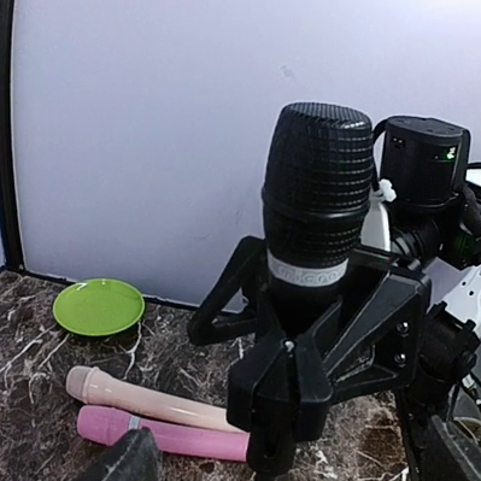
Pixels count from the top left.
- Robot, is the glittering microphone located at <89, 385> under 1000mm from your finger tips? Answer yes or no.
= Yes
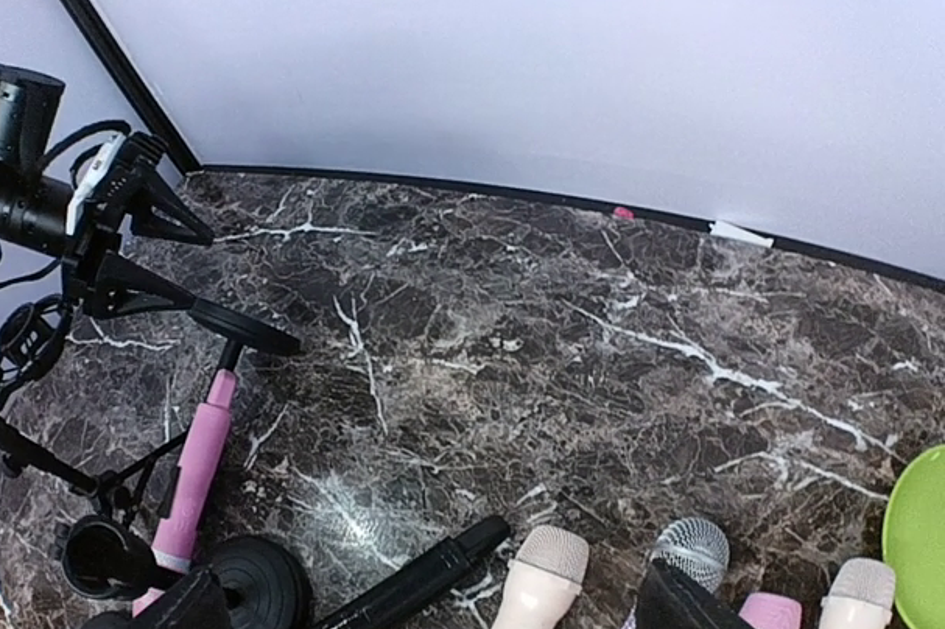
- Robot, is the pale pink microphone located at <774, 615> under 100mm from your finger tips? Answer yes or no.
= No
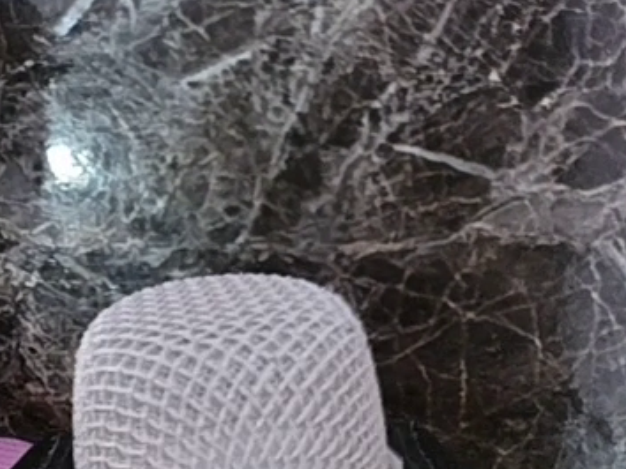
- Robot, is the microphone located at <232, 453> under 70mm from your finger tips? Answer yes or no.
= Yes
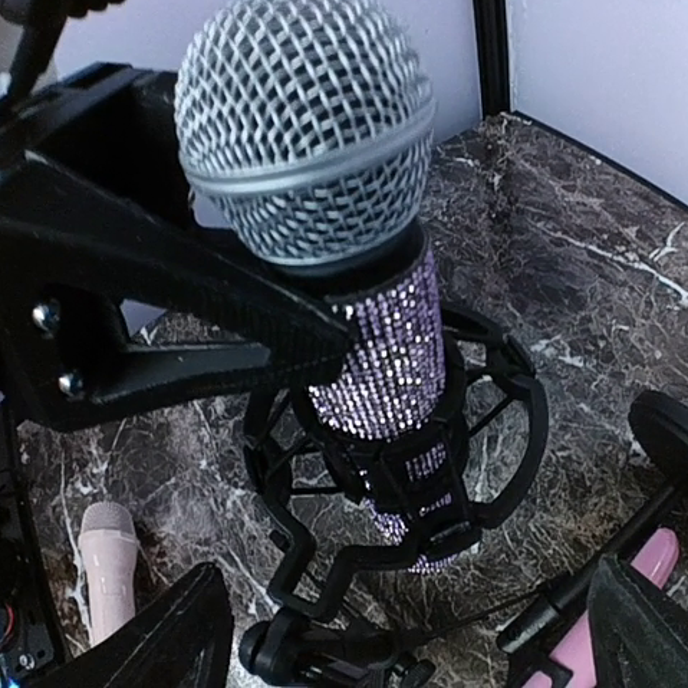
- Robot, is the glittery microphone located at <305, 102> under 200mm from your finger tips? Answer yes or no.
= Yes
